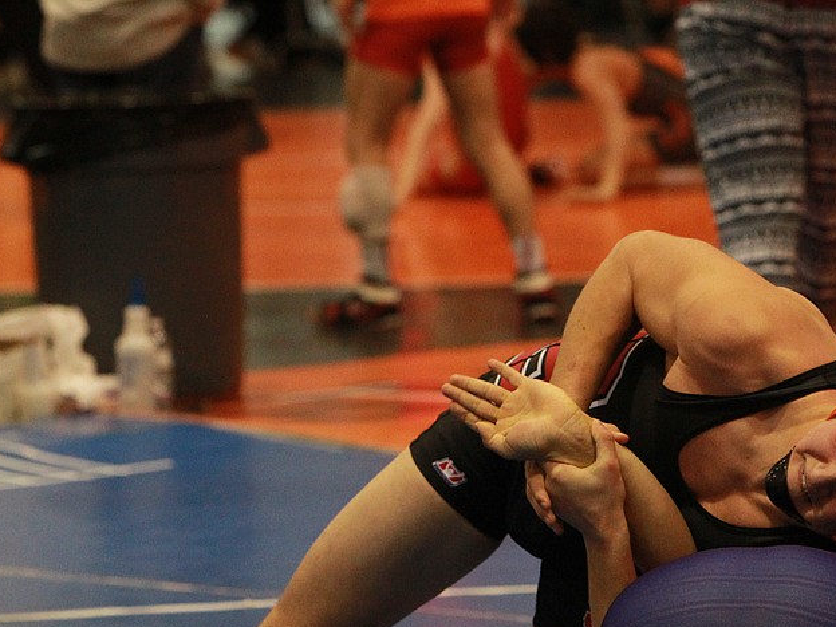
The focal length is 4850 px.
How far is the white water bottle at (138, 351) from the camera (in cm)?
1458.6
